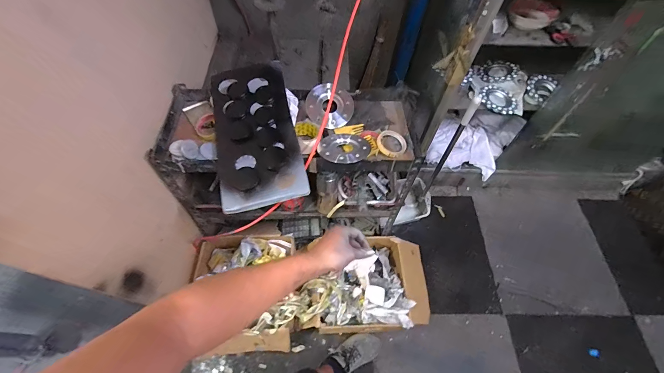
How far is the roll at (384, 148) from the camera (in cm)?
91.1
